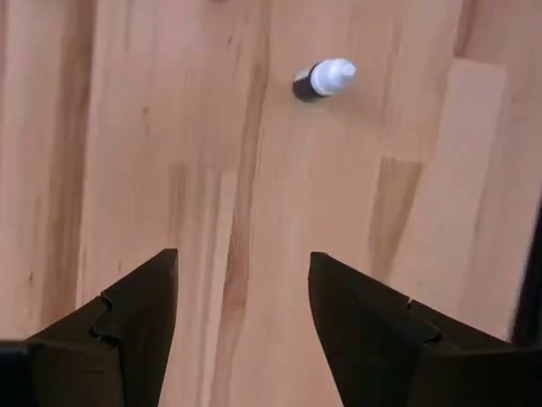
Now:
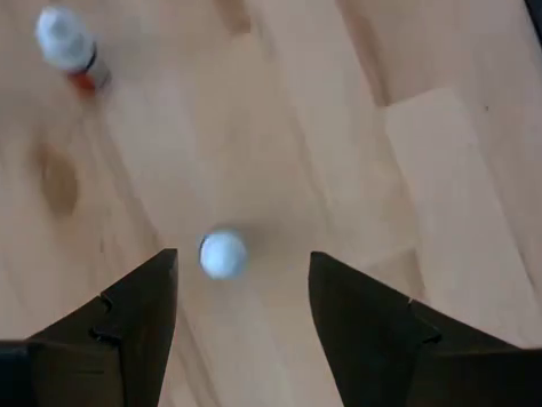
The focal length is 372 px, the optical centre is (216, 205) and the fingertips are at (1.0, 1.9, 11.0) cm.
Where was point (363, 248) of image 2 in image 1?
[393, 142]
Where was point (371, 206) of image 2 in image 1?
[412, 118]
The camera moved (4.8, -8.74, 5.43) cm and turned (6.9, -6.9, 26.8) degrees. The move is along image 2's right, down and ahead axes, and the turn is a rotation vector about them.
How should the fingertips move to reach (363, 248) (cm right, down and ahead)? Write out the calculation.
In image 1: (393, 142)
Lens distortion: small
Without the rotation = (393, 142) rotated by (-6.9, 6.9, -26.8) degrees = (404, 98)
Disparity in y = 98 - 248 = -150 px
Pixels from centre = 98 - 205 = -107 px
Depth = (focal length * move down - pixels from centre * move ahead) / disparity = (372 * (-8.74) - (-107) * 5.43) / (-150) = (-3251.28 - (-581.01)) / (-150) = -2670.27 / (-150) = 17.8 cm
Right of the camera = (x - centre x) * depth / focal length = (363 - 216) * 17.8 / 372 = 7.0 cm
Down from the camera = (y - centre y) * depth / focal length = (248 - 205) * 17.8 / 372 = 2.1 cm
Offset = (right, down, depth) - fingertips = (7.0, 2.1, 17.8) - (1.0, 1.9, 11.0) = (6.0, 0.2, 6.8) cm
Between the fingers? no
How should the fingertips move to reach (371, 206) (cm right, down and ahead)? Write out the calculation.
In image 1: (412, 118)
Lens distortion: small
Without the rotation = (412, 118) rotated by (-6.9, 6.9, -26.8) degrees = (410, 68)
Disparity in y = 68 - 206 = -138 px
Pixels from centre = 68 - 205 = -137 px
Depth = (focal length * move down - pixels from centre * move ahead) / disparity = (372 * (-8.74) - (-137) * 5.43) / (-138) = (-3251.28 - (-743.91)) / (-138) = -2507.37 / (-138) = 18.2 cm
Right of the camera = (x - centre x) * depth / focal length = (371 - 216) * 18.2 / 372 = 7.6 cm
Down from the camera = (y - centre y) * depth / focal length = (206 - 205) * 18.2 / 372 = 0.0 cm
Offset = (right, down, depth) - fingertips = (7.6, 0.0, 18.2) - (1.0, 1.9, 11.0) = (6.6, -1.9, 7.2) cm
Between the fingers? no
